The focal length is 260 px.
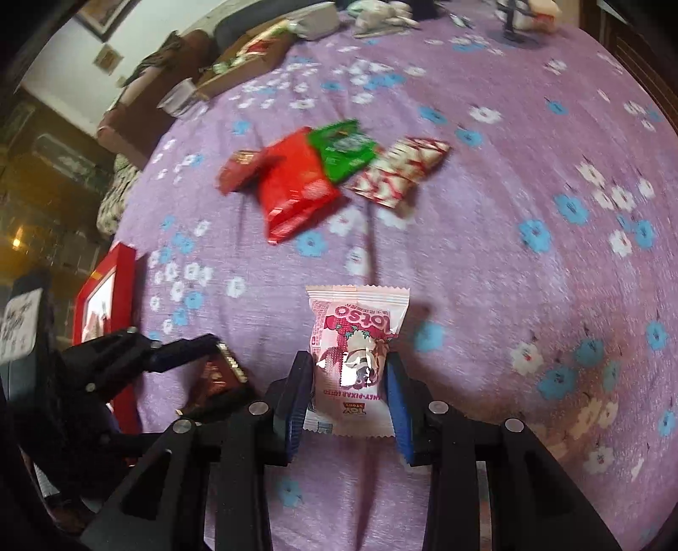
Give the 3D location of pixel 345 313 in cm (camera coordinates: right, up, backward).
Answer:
(0.0, -1.0, -11.6)

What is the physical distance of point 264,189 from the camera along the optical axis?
187 millimetres

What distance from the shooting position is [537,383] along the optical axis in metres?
0.106

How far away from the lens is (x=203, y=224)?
224 mm

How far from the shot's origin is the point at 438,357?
130 millimetres

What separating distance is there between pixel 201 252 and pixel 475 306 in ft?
0.739

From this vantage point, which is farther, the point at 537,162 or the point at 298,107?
the point at 298,107

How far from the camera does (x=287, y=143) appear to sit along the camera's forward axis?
0.196m

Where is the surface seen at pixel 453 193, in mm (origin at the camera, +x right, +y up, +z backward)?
(70, 63, -150)

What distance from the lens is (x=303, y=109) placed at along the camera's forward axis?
0.221 m

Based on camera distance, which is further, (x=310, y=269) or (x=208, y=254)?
(x=208, y=254)

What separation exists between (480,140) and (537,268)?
10.4 cm

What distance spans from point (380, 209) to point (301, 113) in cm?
15.7

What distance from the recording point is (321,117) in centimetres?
20.8

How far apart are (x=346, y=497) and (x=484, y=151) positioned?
0.812ft

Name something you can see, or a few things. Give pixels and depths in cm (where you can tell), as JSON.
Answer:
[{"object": "cardboard box", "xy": [250, 55]}, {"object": "red box", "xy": [106, 293]}, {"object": "plastic cup", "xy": [180, 98], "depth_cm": 28.7}, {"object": "brown packet", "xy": [220, 373], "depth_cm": 15.9}, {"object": "large red packet", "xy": [297, 187], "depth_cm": 17.5}]

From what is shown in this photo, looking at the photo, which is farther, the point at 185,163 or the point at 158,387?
the point at 185,163

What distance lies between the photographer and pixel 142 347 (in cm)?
13.1
